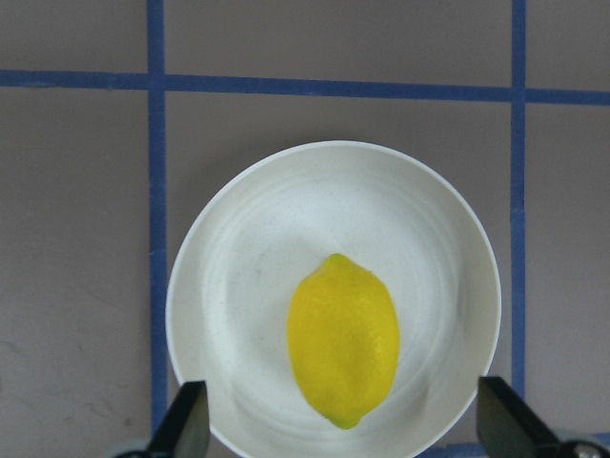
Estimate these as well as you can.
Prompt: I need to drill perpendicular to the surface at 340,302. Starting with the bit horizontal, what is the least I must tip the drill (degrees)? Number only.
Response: 64

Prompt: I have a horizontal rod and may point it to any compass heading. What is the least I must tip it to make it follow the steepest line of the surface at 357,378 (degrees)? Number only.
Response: 12

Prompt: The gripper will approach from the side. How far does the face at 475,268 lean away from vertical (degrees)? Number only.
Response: 31

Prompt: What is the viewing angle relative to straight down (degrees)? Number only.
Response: 7

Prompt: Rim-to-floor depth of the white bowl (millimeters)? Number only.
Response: 25

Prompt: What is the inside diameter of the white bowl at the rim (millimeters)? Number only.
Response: 186

